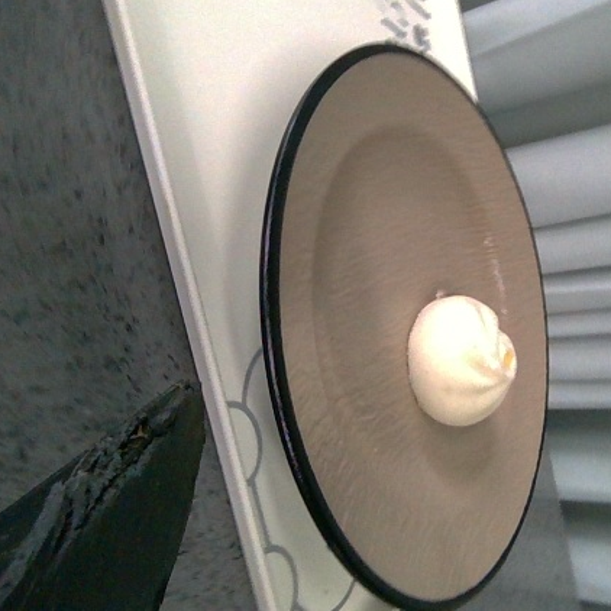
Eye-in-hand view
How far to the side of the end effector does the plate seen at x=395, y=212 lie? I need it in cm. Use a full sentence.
The arm's lateral step to align the jaws with the plate is 0.4 cm to the left.
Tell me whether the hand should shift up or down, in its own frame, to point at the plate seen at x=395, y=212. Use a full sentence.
In the gripper's own frame, pointing straight at the plate seen at x=395, y=212 requires the gripper to move down.
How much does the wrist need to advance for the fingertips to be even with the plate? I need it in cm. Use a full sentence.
The gripper's remaining advance to be level with the plate is 15.9 cm.
